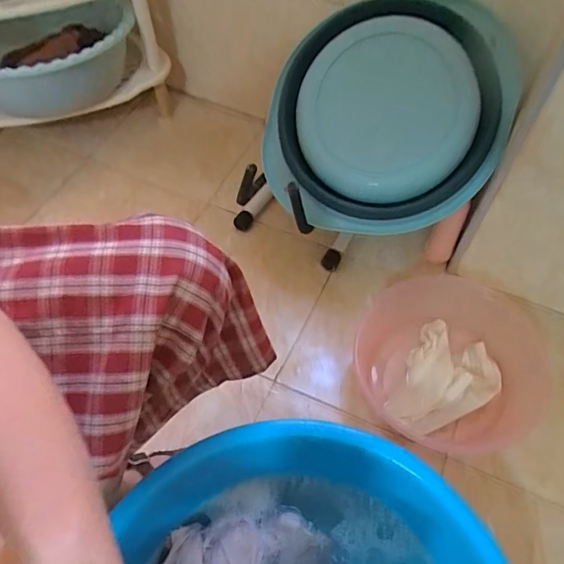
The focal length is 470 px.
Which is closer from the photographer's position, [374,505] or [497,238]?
[374,505]

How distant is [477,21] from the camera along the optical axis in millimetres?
736

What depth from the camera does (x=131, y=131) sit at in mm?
1071

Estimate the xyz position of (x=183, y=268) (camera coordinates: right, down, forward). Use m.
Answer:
(-0.080, -0.009, 0.388)

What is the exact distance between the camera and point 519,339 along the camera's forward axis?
0.774 m

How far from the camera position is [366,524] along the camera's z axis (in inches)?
23.23

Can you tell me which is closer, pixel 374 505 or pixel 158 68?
pixel 374 505

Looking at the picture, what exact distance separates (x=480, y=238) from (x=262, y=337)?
49.5 cm

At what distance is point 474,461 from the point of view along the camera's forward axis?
68.9cm

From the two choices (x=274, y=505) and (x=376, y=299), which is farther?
(x=376, y=299)

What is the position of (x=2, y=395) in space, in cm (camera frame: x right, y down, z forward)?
(-15.8, 6.5, 26.8)

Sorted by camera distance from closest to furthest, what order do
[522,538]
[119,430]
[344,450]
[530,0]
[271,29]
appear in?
1. [119,430]
2. [344,450]
3. [522,538]
4. [530,0]
5. [271,29]

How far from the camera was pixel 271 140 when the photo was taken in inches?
32.67

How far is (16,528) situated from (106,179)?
0.864 meters

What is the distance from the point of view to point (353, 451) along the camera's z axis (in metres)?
0.562

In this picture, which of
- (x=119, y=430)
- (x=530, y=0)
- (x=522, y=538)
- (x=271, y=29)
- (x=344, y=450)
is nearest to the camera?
(x=119, y=430)

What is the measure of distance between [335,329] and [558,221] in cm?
39.2

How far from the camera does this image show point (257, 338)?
0.508 meters

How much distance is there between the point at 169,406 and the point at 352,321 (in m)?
0.440

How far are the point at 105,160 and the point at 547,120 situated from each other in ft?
2.687

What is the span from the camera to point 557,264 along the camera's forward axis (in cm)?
78.0

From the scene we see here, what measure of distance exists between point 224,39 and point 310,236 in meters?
0.478

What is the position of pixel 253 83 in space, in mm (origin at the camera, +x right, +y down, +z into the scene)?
(-66, -454, 1150)
